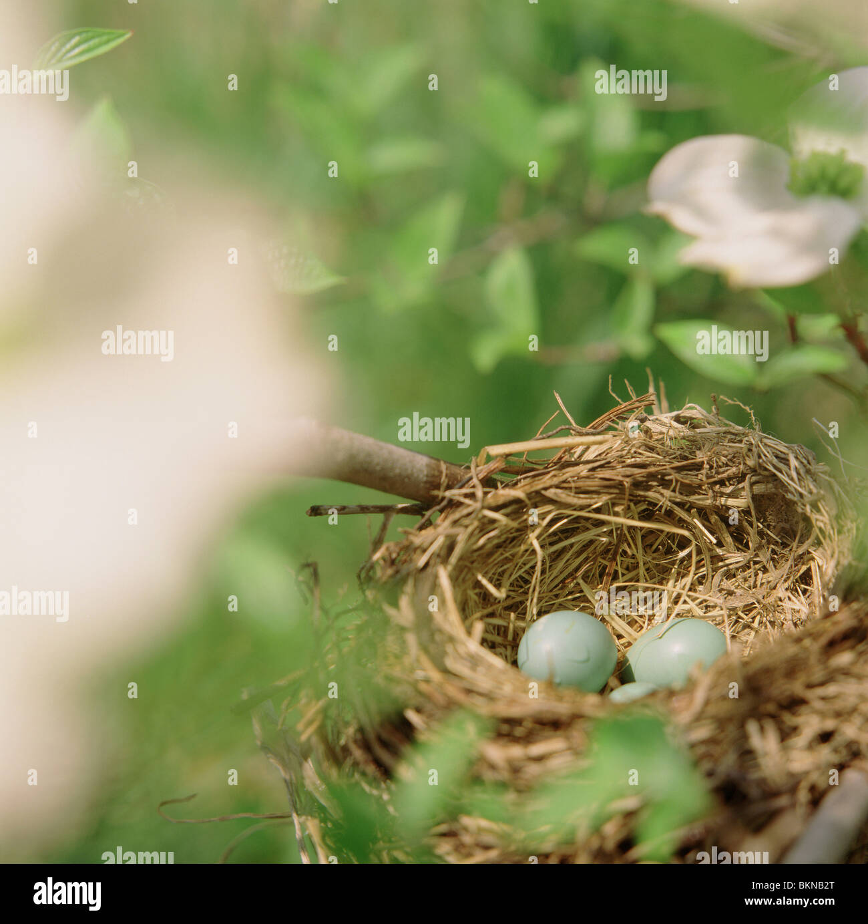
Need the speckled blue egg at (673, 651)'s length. close to 2.9 centimetres
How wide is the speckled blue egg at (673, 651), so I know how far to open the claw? I'd estimate 1.7 centimetres.
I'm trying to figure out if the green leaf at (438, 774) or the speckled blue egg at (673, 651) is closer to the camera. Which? The green leaf is in front.
